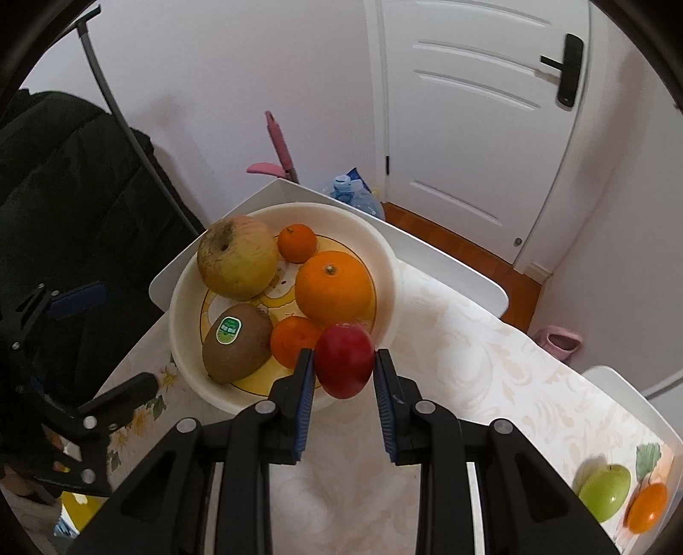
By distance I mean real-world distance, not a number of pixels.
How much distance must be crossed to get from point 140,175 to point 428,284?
0.532 m

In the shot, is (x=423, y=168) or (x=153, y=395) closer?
(x=153, y=395)

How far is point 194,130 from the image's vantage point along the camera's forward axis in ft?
1.613

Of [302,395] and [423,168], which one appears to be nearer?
[302,395]

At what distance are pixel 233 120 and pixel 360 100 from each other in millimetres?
567

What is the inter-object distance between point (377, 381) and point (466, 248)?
1250mm

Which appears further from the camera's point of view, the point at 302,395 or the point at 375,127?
the point at 375,127

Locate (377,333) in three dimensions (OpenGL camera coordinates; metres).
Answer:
(0.024, -0.029, -0.177)

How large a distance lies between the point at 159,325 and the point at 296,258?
0.159 m

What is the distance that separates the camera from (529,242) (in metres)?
0.922

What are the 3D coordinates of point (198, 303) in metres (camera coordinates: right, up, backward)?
(-0.134, -0.011, -0.218)

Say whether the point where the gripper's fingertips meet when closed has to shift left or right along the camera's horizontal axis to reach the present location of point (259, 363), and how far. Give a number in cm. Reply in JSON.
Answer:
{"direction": "left", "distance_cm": 5.9}

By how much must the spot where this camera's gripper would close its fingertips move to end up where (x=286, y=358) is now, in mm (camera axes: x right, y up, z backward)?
(-37, -7, -33)

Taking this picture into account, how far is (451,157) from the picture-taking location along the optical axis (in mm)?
917

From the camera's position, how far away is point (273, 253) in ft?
0.647

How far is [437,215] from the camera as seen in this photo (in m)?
1.215

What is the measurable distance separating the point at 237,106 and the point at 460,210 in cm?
101.0

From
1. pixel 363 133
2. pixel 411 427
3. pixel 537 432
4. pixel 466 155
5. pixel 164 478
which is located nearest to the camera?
pixel 164 478

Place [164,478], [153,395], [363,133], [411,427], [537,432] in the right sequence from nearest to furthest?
1. [164,478]
2. [411,427]
3. [153,395]
4. [537,432]
5. [363,133]

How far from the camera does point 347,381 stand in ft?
0.332

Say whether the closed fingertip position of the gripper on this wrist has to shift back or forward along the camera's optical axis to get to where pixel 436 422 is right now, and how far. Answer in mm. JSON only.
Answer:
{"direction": "back", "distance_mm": 63}

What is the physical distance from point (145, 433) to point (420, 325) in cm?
26.7

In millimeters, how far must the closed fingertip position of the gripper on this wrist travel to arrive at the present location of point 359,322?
66

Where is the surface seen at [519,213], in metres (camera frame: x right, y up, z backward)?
(0.732, 0.322, -0.870)

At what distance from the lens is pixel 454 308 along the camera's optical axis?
20.0 cm

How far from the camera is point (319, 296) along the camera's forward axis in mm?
172

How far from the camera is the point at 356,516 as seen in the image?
127mm
